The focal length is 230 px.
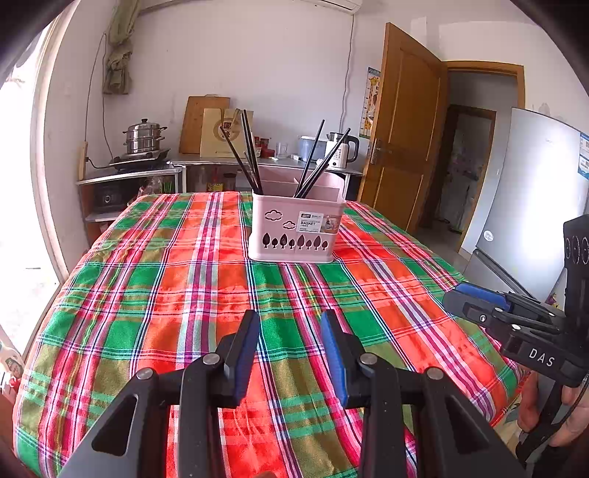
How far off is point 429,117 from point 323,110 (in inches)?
34.72

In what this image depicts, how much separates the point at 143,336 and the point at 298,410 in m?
0.179

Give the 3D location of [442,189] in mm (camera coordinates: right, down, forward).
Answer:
(2414, -1093, 2920)

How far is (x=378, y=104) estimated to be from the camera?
1.150 m

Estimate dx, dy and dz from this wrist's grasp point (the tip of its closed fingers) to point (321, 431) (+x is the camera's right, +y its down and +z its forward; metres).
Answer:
(0.026, 0.115, 0.020)

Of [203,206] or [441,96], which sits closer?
[203,206]

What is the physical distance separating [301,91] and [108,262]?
1709mm

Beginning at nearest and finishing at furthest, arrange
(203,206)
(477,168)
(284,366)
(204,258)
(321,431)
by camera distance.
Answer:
(321,431) → (284,366) → (204,258) → (203,206) → (477,168)

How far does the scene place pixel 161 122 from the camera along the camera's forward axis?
3.988 ft

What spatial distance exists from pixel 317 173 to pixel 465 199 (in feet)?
14.188

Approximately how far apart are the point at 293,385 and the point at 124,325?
20.2 centimetres

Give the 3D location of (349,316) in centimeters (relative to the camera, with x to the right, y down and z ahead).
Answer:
(7.5, 7.7, 28.2)

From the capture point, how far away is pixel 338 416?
16.5cm

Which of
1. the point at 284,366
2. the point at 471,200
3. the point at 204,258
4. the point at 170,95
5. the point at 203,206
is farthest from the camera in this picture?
the point at 471,200

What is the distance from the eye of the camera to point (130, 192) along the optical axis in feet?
3.636

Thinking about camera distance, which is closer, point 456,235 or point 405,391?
point 405,391

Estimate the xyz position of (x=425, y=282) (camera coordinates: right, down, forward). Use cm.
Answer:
(25.1, 4.7, 37.3)

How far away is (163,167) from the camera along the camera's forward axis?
3.379ft

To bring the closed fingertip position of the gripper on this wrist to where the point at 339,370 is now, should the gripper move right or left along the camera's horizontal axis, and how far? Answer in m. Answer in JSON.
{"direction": "right", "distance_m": 0.018}

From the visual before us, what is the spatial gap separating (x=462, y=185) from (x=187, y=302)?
434.4 centimetres

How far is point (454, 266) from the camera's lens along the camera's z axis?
2116mm

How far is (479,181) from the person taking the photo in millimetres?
1996

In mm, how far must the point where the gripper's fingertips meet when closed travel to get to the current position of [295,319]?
143

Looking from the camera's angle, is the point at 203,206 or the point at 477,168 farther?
the point at 477,168

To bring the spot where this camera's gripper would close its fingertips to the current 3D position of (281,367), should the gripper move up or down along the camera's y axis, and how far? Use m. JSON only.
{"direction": "down", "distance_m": 0.075}

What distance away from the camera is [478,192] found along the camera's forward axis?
203.4cm

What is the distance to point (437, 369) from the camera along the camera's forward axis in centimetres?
6.3
